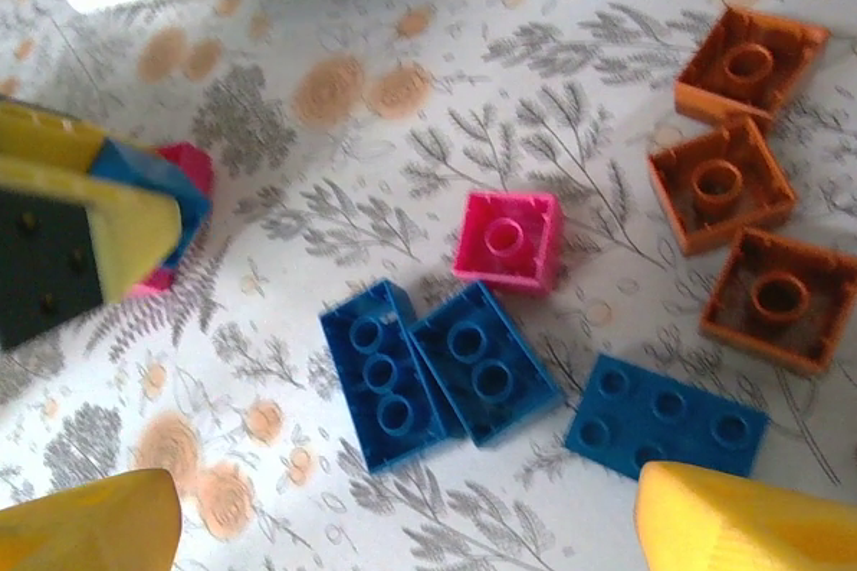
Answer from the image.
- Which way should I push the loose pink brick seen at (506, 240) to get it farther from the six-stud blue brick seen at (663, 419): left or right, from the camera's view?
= left
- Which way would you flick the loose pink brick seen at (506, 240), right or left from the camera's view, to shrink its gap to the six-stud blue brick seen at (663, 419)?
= right
